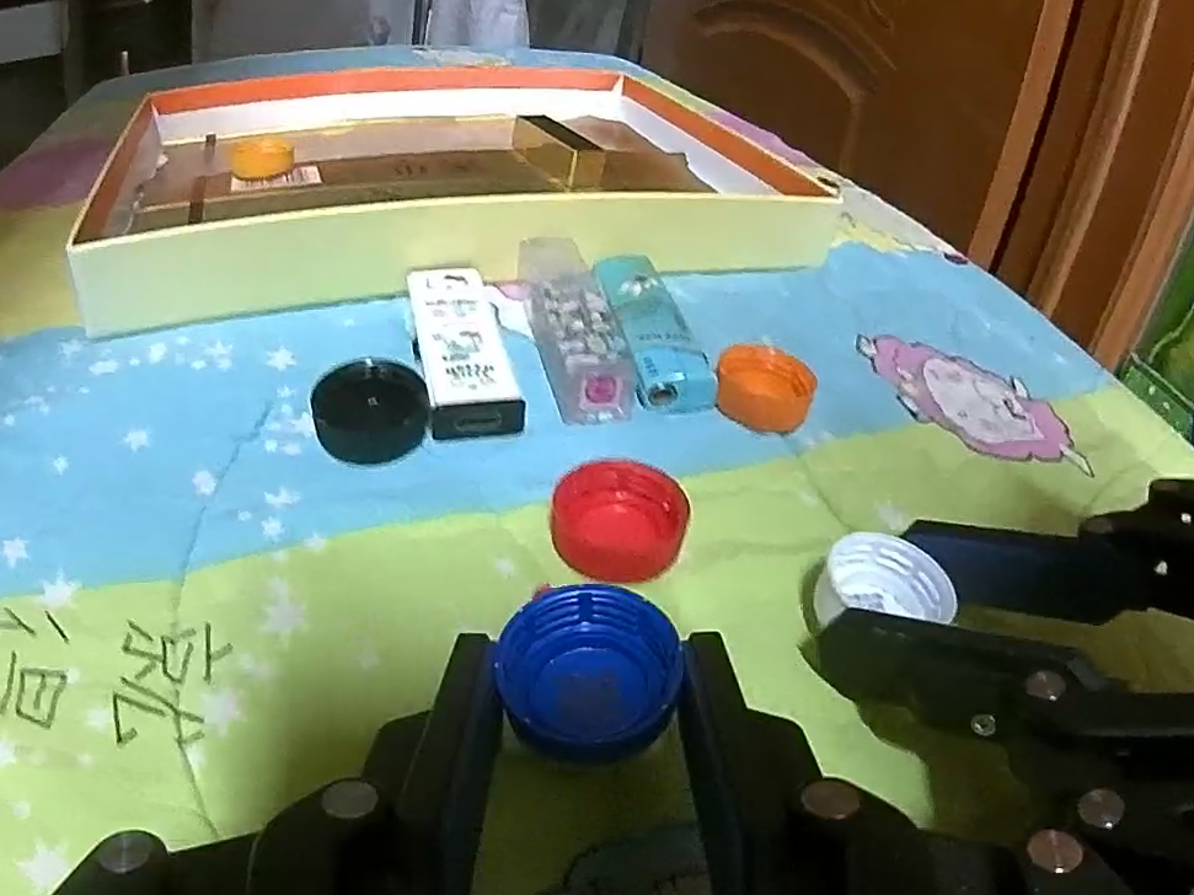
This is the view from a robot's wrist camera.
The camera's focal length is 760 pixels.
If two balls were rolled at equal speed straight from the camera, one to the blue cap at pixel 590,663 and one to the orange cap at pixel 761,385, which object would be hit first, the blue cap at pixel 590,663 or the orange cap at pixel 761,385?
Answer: the blue cap
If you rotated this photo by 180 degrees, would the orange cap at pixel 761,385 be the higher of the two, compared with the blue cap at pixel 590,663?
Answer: no
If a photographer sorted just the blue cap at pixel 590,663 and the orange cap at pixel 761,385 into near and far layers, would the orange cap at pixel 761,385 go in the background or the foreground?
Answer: the background
